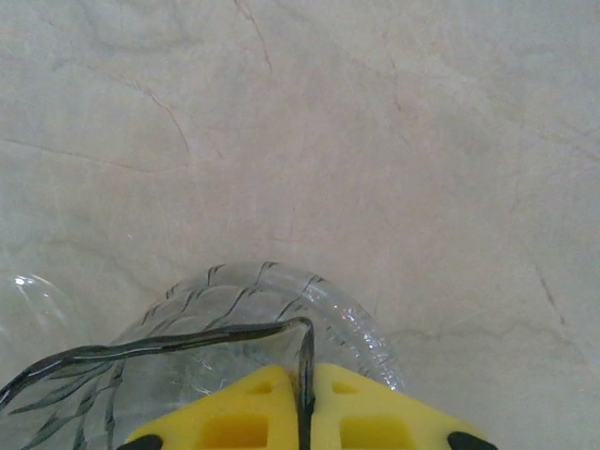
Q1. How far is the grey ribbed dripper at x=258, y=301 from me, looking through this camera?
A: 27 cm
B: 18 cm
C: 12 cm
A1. B

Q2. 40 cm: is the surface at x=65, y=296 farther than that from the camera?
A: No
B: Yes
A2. A

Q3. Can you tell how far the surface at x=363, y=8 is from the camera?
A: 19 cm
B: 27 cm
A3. A

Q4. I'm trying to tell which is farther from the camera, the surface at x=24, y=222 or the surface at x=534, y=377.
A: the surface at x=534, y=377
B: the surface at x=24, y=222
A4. B

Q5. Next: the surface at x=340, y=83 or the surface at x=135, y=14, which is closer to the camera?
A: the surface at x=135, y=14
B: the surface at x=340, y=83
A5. B

